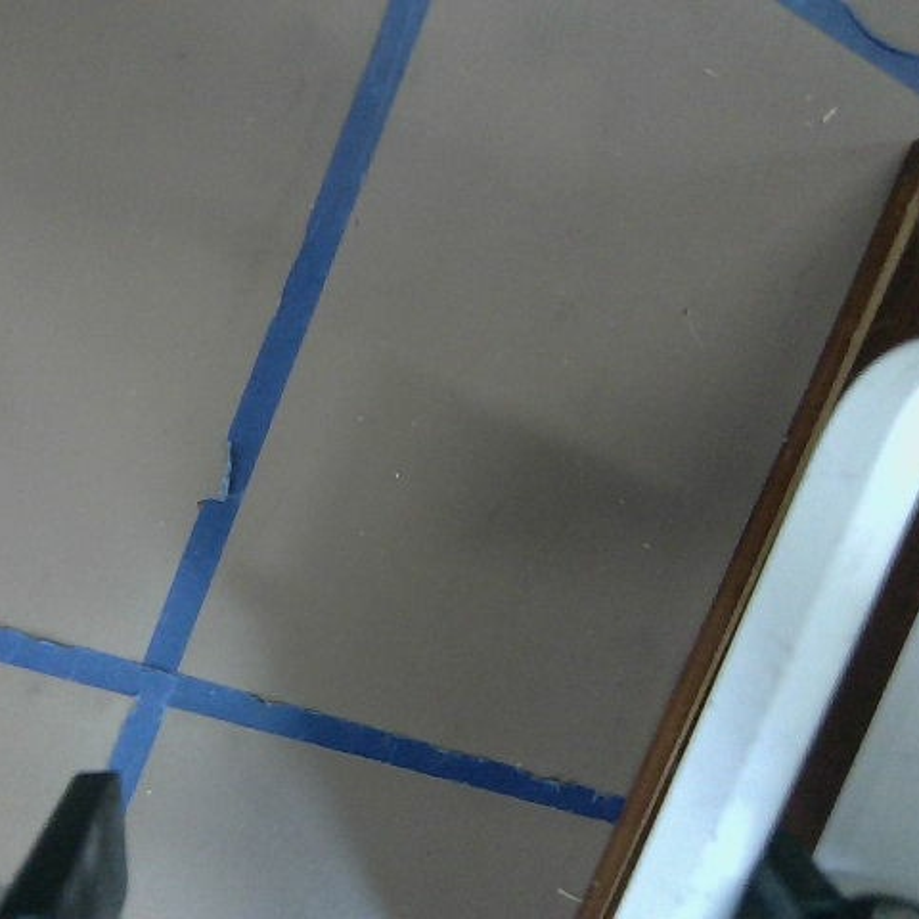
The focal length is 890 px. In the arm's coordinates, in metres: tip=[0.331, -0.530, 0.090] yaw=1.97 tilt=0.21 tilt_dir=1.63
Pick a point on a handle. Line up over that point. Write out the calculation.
Handle: at (839, 632)
Where the gripper would land: (302, 617)
Error right in the picture ≈ 0.064 m
Error up in the picture ≈ 0.035 m
Picture right, in the arm's axes = (cos(yaw), sin(yaw)) = (cos(1.97), sin(1.97)) = (-0.389, 0.921)
Picture up, in the arm's axes = (-sin(yaw), cos(yaw)) = (-0.921, -0.389)
Move = error right × picture right + error up × picture up = 0.064 × (-0.389, 0.921) + 0.035 × (-0.921, -0.389) = (-0.057, 0.045) m
Goal = tip + move = (0.331, -0.530) + (-0.057, 0.045) = (0.274, -0.485) m
Length of the move = √((-0.057)² + 0.045²) = 0.073 m
Lined up to begin with (within 0.02 m)? 0.073 ≥ 0.02, so no
